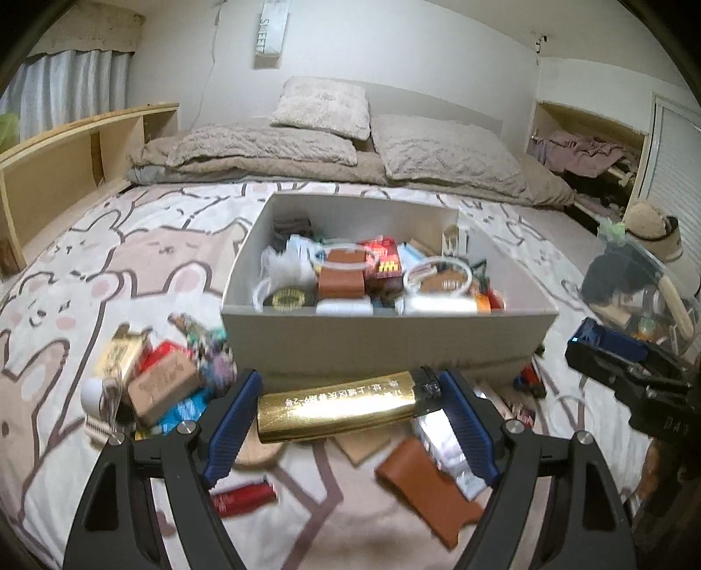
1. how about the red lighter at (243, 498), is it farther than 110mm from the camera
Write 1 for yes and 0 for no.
1
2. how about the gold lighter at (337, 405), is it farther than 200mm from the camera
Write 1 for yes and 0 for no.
0
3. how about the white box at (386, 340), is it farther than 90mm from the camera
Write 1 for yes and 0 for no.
1
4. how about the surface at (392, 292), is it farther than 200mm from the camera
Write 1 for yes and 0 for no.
1
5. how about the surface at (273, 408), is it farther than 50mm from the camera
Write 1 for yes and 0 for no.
1
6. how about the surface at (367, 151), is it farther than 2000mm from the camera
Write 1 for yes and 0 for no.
0
